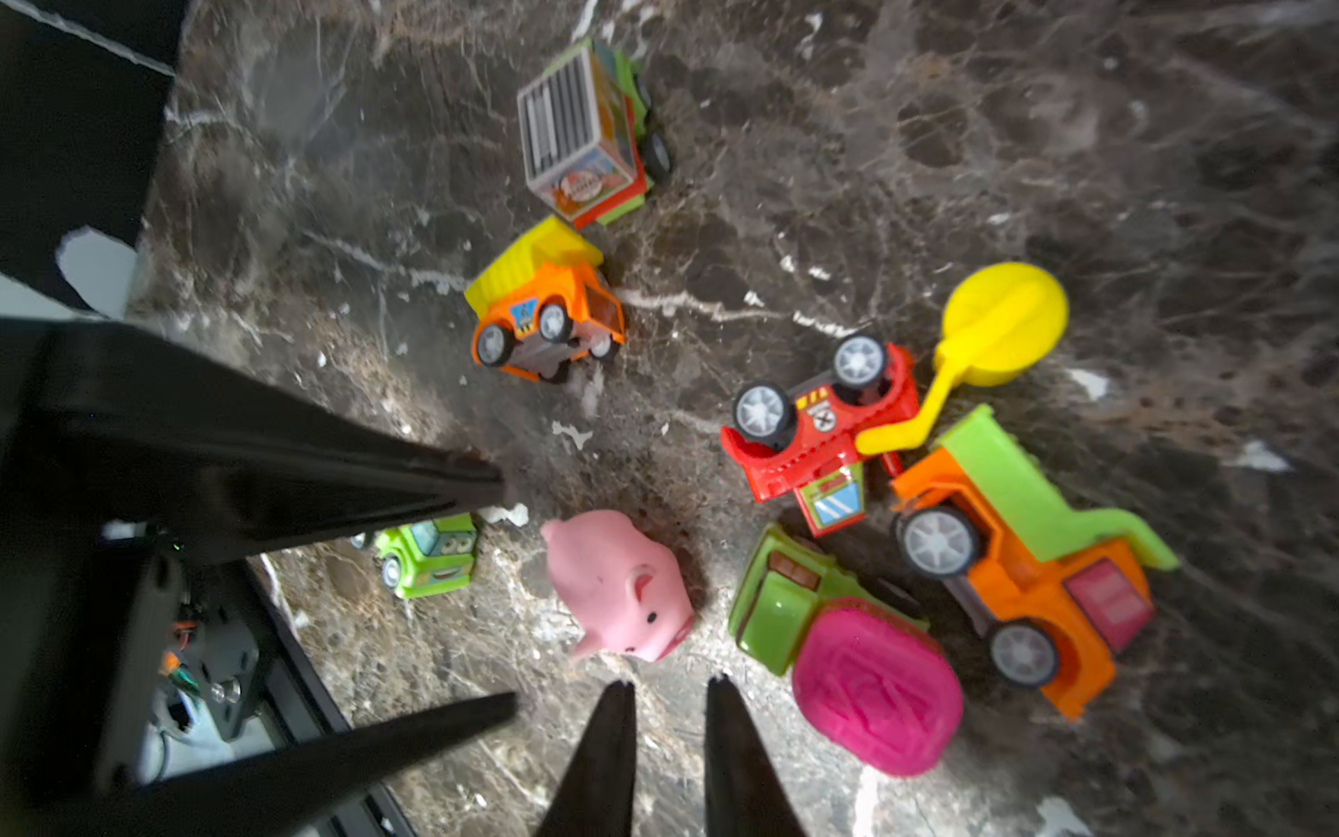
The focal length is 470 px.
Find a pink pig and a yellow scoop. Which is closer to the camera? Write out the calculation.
Pink pig: at (616, 577), depth: about 12.9 cm
Yellow scoop: at (1006, 312), depth: about 8.9 cm
Compare the depths: 8.9 < 12.9
Answer: yellow scoop
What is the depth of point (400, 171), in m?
0.23
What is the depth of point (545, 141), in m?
0.13
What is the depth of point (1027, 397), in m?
0.11
